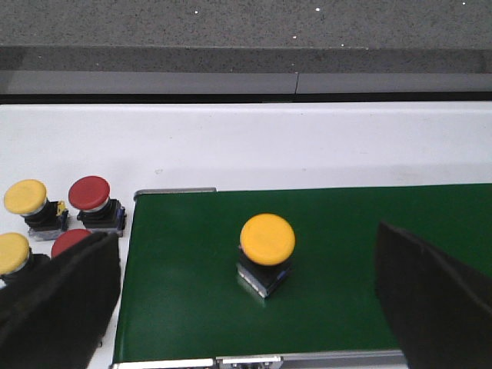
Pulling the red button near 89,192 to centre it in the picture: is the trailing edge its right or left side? left
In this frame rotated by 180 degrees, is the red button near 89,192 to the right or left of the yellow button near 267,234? right
